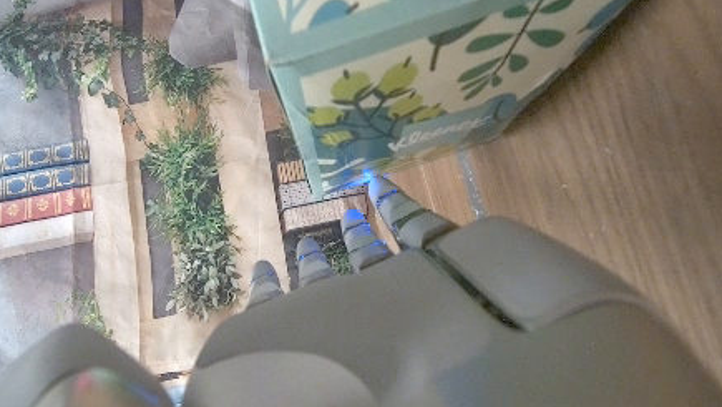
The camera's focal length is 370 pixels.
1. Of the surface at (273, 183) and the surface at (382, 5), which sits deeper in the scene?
the surface at (273, 183)
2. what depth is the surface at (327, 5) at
around 3.6 inches
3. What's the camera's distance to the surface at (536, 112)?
around 7.4 inches
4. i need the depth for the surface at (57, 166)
around 18.6 inches
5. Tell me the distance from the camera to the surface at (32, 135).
around 18.6 inches
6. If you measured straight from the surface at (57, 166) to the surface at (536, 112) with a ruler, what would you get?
around 23.3 inches
